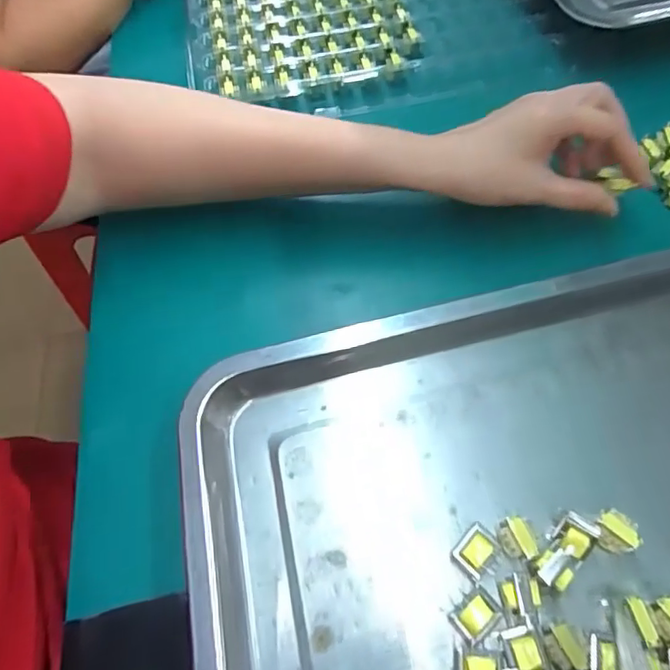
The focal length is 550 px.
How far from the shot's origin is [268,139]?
318mm

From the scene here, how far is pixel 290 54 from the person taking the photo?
0.427m

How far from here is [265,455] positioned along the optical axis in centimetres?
30.7

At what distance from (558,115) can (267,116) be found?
17.1cm

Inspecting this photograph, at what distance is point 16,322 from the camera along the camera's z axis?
2.076 feet

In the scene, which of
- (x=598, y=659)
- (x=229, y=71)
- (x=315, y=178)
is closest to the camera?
(x=598, y=659)

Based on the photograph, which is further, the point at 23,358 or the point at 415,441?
the point at 23,358

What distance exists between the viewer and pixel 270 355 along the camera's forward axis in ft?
1.017

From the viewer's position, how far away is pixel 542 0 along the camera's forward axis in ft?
1.385

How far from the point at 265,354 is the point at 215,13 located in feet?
1.086

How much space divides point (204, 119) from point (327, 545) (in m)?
0.240

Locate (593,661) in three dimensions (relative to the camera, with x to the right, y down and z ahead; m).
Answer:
(0.109, 0.135, 0.243)

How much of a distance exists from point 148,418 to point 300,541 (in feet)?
0.379

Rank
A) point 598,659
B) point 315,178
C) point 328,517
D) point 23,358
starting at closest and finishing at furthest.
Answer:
1. point 598,659
2. point 328,517
3. point 315,178
4. point 23,358

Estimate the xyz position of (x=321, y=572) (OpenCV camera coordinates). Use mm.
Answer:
(-5, 111, 279)

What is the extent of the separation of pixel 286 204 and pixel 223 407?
15.2 cm

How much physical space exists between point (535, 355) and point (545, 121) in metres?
0.136

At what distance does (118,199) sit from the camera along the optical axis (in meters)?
0.330

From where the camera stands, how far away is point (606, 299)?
0.314 meters

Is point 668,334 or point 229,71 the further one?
point 229,71

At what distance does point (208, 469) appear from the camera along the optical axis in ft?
0.973

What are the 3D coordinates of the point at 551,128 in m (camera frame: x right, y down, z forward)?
(0.127, -0.121, 0.303)

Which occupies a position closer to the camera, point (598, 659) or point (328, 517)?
point (598, 659)
